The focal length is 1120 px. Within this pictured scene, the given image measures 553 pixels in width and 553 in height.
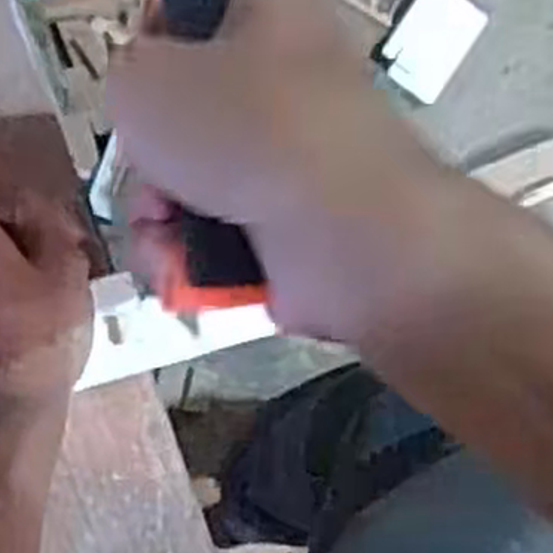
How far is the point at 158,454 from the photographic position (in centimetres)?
53.1

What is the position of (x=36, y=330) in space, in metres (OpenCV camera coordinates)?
(-0.102, 0.023, 0.475)

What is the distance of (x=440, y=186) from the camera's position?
8.92 inches

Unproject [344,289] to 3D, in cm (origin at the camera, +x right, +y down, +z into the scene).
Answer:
(1.5, 0.3, 24.0)

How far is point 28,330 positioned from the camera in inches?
18.64

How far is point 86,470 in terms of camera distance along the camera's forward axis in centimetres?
53.0

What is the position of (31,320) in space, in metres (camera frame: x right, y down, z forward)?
(-0.104, 0.018, 0.474)

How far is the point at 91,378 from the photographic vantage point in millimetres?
507

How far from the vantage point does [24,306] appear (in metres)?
0.47

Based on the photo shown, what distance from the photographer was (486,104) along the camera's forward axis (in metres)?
1.27

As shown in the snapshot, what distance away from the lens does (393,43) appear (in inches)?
48.26

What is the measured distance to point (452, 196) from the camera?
22.5 cm
